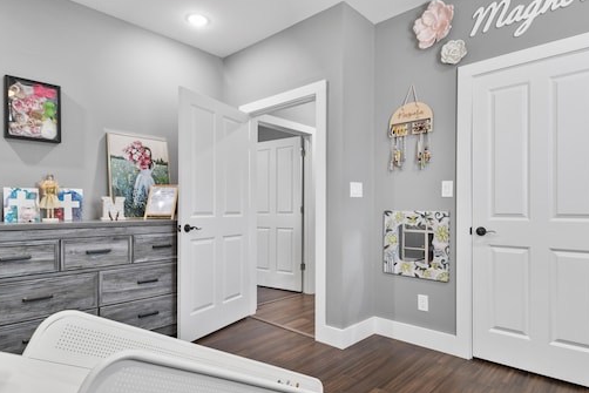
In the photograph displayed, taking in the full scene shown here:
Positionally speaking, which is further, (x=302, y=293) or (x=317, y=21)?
(x=302, y=293)

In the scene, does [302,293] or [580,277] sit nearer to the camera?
[580,277]

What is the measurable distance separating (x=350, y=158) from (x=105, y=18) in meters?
2.38

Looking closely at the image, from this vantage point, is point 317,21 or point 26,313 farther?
point 317,21

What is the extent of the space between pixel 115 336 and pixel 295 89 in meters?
2.52

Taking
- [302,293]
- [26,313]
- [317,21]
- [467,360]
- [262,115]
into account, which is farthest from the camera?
[302,293]

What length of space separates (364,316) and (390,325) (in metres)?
0.24

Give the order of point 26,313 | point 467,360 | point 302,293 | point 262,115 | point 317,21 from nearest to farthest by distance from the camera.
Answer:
point 26,313 → point 467,360 → point 317,21 → point 262,115 → point 302,293

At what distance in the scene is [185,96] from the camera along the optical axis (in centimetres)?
290

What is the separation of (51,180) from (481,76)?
3234mm

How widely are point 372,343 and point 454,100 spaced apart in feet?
6.61

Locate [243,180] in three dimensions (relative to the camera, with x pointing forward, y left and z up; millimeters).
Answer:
(3537, 504, 155)

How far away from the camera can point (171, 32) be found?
135 inches

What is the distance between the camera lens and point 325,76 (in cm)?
306

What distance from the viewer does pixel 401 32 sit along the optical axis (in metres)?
3.14

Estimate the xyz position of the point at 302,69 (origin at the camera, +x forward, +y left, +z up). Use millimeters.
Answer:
(3229, -61, 1102)

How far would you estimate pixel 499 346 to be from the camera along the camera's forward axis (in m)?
2.53

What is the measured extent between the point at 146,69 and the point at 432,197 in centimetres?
275

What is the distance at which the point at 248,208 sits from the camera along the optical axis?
359cm

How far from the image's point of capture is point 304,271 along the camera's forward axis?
4689mm

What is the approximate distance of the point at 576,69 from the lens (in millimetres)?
2312

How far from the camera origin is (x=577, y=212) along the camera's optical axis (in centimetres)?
227

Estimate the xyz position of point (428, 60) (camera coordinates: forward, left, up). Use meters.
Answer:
(2.96, -1.06, 1.07)
